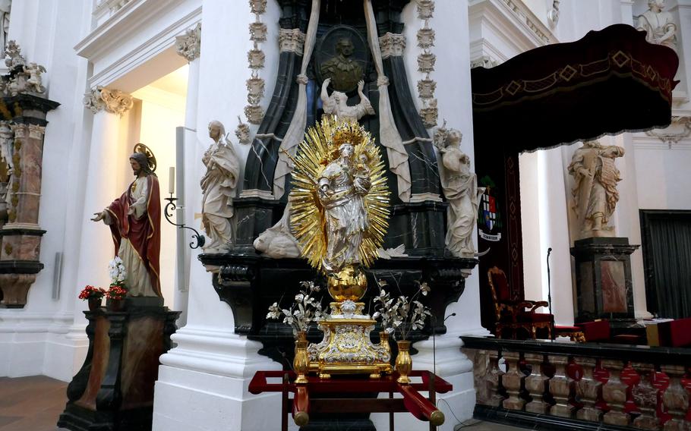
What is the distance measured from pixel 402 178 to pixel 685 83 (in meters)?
9.57

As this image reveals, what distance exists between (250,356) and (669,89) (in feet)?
16.3

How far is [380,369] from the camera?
10.7 feet

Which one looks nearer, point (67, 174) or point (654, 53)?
point (654, 53)

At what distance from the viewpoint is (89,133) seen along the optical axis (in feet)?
29.8

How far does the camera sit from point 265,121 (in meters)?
4.74

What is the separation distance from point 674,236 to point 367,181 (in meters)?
9.47

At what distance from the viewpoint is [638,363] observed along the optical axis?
3.58 metres

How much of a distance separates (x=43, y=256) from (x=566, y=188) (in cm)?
922

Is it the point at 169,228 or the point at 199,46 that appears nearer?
the point at 199,46

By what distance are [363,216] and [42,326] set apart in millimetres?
7185

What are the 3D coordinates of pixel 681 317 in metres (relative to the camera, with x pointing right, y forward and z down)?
(6.65, 10.35, 2.02)

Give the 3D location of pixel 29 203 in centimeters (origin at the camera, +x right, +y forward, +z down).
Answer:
(-527, 871, -20)

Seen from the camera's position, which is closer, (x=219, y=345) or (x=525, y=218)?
(x=219, y=345)

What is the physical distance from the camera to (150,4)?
7527mm

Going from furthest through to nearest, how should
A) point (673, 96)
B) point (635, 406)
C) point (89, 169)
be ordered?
point (673, 96) → point (89, 169) → point (635, 406)

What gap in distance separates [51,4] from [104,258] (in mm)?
5040

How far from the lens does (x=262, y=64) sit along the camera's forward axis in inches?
192

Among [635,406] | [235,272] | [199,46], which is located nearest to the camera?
[635,406]

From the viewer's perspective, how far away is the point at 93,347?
5.55m

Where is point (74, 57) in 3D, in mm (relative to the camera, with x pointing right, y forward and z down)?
(-4969, 9570, -2898)

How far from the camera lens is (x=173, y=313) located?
18.4ft

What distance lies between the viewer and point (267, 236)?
14.7 ft
